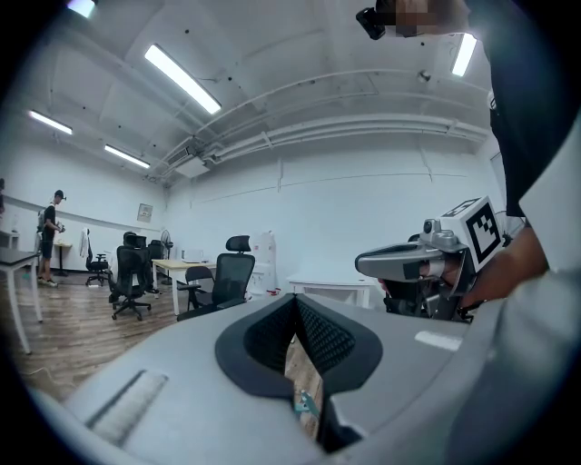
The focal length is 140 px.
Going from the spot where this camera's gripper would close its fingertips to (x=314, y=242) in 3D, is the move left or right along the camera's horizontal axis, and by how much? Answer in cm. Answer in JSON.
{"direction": "right", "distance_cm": 32.3}

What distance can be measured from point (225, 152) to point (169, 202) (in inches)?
127.01

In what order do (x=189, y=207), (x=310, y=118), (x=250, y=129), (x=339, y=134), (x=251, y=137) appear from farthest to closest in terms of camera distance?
(x=189, y=207) → (x=250, y=129) → (x=310, y=118) → (x=251, y=137) → (x=339, y=134)

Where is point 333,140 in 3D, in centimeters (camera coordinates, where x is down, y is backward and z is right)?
(-159.7, -208.4, 73.4)

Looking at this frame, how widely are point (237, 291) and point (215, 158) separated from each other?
2572mm

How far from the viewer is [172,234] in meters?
3.244

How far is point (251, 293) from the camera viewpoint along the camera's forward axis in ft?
6.107

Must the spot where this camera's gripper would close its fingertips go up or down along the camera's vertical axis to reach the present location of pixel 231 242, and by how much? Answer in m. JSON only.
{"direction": "down", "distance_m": 0.075}

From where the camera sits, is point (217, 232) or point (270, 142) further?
point (217, 232)

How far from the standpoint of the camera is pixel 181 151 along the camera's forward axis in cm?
215.7

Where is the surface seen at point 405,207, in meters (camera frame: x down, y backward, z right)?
(-0.339, -1.594, 1.603)

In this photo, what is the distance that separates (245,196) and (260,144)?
3.185ft

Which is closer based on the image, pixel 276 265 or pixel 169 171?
pixel 276 265

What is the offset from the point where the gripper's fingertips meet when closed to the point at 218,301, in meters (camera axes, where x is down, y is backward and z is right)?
(0.674, -1.115, -0.762)

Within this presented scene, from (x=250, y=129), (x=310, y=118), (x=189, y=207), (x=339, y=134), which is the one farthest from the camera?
(x=189, y=207)

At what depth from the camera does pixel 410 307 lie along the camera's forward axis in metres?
0.963

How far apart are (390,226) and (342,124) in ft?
5.140

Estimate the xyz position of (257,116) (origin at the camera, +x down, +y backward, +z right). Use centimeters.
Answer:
(-195.6, -189.4, -58.1)

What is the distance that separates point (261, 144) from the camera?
199.9 centimetres

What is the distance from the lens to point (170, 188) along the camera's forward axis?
3717mm

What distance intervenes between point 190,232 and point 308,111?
3673 millimetres

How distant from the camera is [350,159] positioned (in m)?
1.939

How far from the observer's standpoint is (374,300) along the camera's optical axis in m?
1.569

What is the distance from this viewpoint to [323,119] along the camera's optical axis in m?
1.537

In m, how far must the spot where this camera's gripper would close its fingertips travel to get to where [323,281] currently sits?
1.295

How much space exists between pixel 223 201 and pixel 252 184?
0.755 metres

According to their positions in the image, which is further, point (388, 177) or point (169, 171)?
point (169, 171)
